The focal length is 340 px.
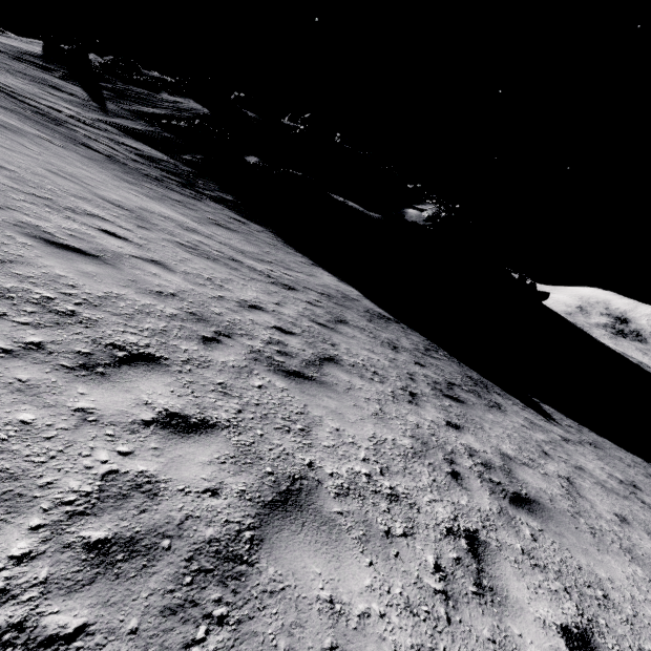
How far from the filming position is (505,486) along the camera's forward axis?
559cm

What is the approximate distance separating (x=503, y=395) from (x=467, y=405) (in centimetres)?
562

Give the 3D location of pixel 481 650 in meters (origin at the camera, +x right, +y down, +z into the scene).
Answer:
(1.14, 2.38, 2.50)

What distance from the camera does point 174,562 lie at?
1969 millimetres

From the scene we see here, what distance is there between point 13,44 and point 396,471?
5439 centimetres

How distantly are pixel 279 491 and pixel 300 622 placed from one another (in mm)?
973

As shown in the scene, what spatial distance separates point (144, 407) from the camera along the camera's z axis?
2.99 meters

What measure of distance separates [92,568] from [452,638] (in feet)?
8.03

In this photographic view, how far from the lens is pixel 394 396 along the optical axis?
694cm

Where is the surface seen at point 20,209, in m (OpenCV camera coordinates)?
(-5.17, -1.97, 5.65)

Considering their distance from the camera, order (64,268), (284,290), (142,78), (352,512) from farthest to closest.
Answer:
(142,78) → (284,290) → (64,268) → (352,512)

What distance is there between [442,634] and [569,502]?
5695 mm

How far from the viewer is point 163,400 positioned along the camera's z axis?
3.21 m

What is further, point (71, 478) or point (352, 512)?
point (352, 512)

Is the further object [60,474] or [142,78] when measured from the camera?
[142,78]

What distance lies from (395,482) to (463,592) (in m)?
1.21

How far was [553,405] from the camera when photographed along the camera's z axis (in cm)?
1693

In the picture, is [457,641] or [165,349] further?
[165,349]

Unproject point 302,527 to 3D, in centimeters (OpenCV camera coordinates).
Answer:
(-18, 160, 268)

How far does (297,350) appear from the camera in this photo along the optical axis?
647cm

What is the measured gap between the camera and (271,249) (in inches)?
630

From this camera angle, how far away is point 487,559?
356cm

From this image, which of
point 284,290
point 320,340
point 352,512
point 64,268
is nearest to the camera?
point 352,512
